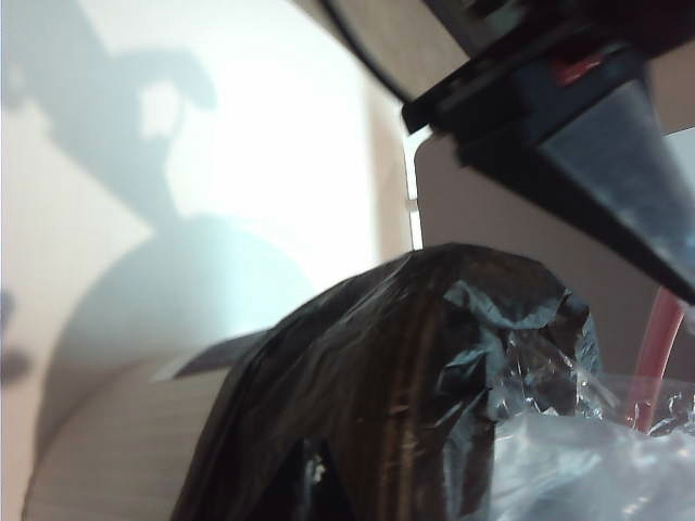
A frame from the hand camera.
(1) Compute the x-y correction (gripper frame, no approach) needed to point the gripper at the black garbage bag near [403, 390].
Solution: 0.023 meters right; 0.029 meters down.
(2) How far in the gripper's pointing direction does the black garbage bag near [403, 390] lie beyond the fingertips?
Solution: Approx. 0.044 meters.
